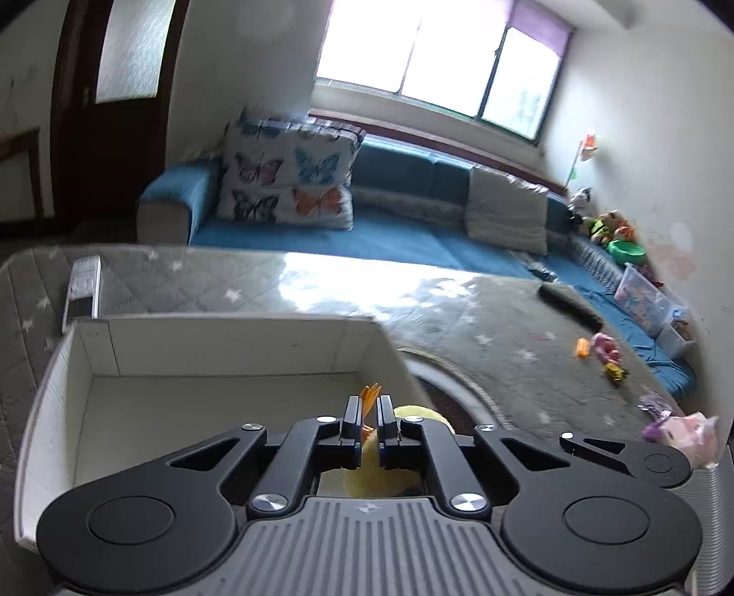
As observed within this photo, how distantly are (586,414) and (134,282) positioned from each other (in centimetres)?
59.7

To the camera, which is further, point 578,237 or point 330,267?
point 578,237

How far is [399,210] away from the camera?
69.45 inches

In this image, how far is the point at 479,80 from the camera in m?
2.046

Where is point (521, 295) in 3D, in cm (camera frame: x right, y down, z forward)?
(27.7, -4.8, 58.3)

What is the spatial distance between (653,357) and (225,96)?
8.163 ft

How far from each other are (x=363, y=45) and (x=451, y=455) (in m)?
2.603

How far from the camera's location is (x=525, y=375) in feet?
1.302

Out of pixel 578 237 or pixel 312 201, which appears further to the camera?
pixel 578 237

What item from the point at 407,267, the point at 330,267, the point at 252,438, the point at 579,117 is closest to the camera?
the point at 252,438

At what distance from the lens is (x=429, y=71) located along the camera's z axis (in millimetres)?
1983

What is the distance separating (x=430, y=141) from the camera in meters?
1.940

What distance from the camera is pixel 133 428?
210 mm

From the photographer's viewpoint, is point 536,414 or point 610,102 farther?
point 610,102

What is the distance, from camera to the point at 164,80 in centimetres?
120.5

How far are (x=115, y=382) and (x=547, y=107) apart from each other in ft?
10.668

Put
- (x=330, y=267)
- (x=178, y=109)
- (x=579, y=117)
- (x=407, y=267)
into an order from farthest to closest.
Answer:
(x=579, y=117)
(x=178, y=109)
(x=407, y=267)
(x=330, y=267)

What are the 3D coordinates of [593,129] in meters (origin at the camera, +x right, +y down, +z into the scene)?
(1.664, -1.431, 1.834)

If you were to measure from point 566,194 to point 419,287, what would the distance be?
2.421m

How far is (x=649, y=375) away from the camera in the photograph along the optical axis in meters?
0.476

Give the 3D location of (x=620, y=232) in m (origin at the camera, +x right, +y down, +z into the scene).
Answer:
(1.645, -0.588, 1.737)

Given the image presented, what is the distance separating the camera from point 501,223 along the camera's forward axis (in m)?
1.798

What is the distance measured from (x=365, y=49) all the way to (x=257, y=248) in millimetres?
1809
